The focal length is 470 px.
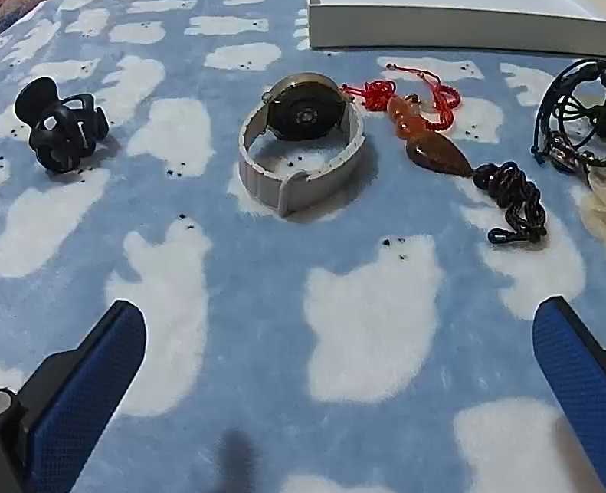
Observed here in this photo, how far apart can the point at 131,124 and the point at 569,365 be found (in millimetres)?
265

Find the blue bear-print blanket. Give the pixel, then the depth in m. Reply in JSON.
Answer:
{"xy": [359, 297], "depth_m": 0.184}

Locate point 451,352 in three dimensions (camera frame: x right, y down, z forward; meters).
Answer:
(0.053, 0.040, 0.164)

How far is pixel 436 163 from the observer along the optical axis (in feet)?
0.764

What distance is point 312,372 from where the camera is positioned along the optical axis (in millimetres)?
162

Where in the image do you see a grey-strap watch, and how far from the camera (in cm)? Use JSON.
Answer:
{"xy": [299, 150], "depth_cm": 25.1}

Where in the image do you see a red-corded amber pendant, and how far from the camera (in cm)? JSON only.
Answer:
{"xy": [407, 119], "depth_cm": 25.7}

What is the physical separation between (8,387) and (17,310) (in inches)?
1.48

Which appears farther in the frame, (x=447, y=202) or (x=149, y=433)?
(x=447, y=202)

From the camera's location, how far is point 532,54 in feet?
1.110

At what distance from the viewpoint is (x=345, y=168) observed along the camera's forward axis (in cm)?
21.8

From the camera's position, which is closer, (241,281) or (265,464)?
(265,464)

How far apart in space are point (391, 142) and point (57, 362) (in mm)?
210

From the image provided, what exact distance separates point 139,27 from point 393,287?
34.4cm

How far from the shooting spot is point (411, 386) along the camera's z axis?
15.6cm

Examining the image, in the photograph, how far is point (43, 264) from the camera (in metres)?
0.196

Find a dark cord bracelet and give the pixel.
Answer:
(585, 125)

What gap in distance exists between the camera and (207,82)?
0.306 metres

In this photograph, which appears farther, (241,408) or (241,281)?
(241,281)

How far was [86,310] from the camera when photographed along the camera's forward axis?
0.591 feet

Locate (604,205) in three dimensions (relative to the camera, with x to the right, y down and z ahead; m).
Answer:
(0.147, -0.016, 0.198)

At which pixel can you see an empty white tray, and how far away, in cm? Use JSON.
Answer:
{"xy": [470, 20], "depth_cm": 31.9}
